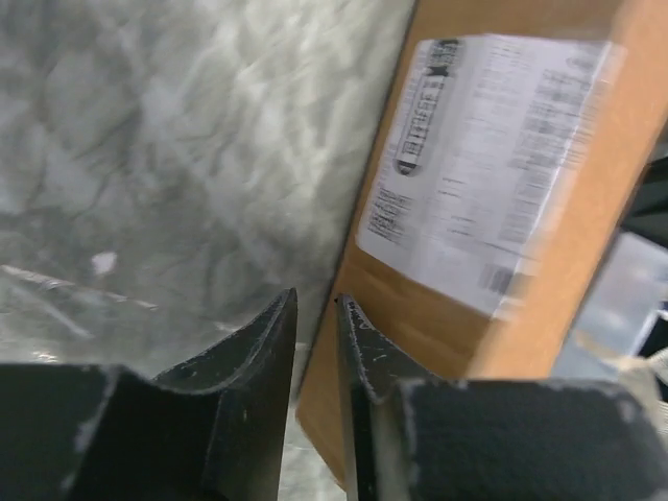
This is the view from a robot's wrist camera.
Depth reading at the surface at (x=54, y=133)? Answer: It's about 9.5 cm away.
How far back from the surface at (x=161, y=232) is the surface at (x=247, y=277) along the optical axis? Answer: Depth difference is 2.5 cm.
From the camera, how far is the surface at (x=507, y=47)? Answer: 11.2 cm or so.
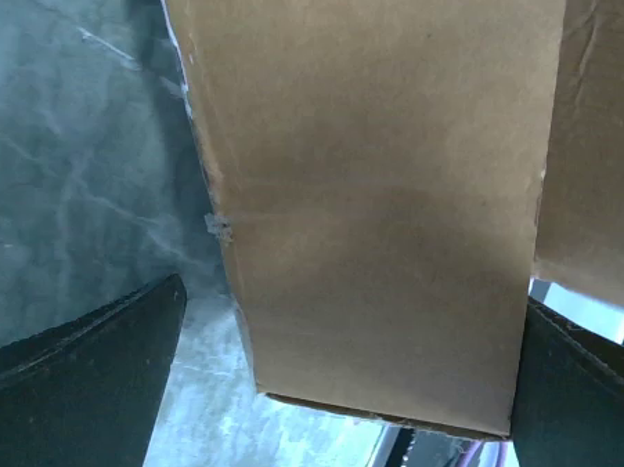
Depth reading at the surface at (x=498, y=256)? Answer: It's about 10.8 cm away.
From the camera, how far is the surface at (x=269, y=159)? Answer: 11.0 cm or so.
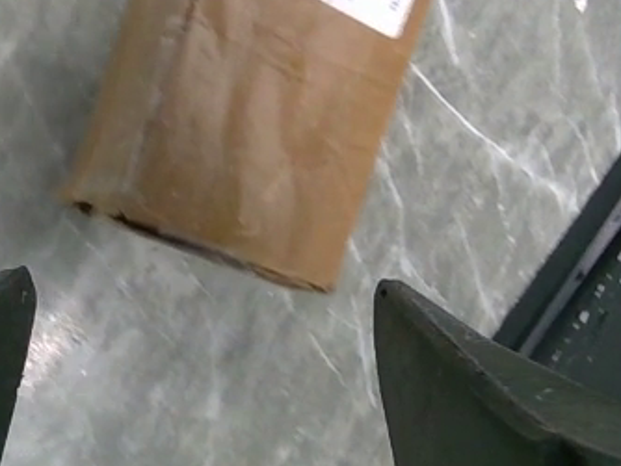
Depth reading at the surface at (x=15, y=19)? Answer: It's about 23.4 cm away.
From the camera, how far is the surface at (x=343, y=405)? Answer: 31.7 cm or so.
